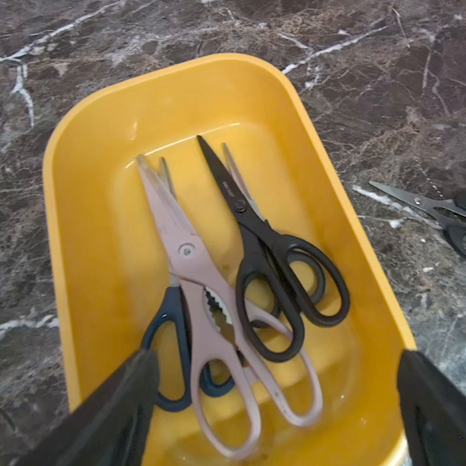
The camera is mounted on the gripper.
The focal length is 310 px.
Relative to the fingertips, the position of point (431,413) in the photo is lower.
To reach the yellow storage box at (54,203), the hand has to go left.
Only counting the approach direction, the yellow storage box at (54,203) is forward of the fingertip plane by 0.09 meters.
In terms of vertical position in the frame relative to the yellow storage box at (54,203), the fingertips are further down.
